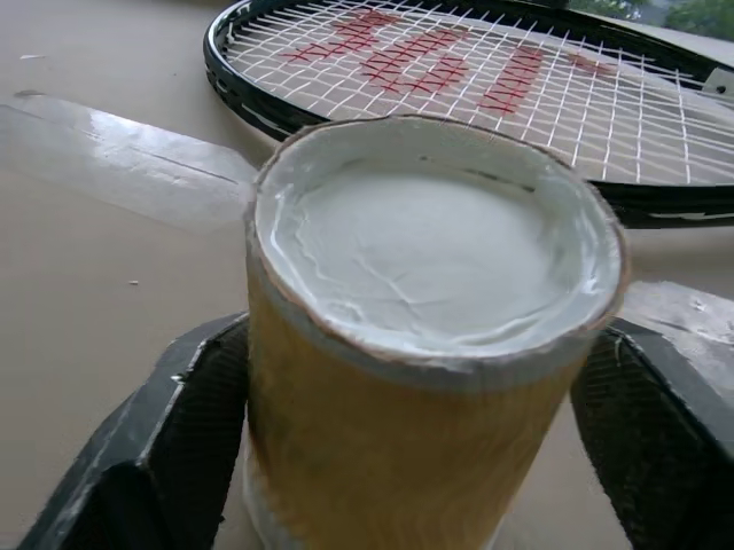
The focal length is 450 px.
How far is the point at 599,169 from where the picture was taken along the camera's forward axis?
215 millimetres

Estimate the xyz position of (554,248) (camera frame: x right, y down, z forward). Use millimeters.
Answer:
(30, -4, 69)

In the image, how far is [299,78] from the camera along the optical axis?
25.5 cm

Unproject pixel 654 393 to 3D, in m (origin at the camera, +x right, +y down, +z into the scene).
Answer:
(0.044, 0.018, 0.067)

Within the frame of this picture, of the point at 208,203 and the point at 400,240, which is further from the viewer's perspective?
the point at 208,203

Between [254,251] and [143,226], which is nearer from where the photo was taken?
[254,251]

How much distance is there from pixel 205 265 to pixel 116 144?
0.089 meters

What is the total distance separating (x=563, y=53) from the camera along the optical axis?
0.333 m

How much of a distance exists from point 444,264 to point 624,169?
19.5 cm

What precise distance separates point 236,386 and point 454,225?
0.047 metres

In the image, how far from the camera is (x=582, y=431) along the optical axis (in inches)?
3.35

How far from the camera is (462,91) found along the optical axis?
268 millimetres

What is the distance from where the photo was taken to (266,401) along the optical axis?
0.070 meters

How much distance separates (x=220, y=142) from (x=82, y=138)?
0.059 metres

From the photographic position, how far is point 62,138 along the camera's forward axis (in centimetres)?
19.2

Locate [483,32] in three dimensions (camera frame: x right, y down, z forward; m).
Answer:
(0.095, -0.187, 0.348)

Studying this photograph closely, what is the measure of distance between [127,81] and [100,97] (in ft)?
0.065

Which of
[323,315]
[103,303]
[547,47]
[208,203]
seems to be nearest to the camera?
[323,315]

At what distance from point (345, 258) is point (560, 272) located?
0.104 ft

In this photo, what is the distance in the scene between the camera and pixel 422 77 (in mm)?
277

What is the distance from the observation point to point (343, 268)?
0.066 meters

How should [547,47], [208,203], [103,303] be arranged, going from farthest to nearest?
[547,47] → [208,203] → [103,303]

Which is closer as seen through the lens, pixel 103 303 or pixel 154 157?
pixel 103 303
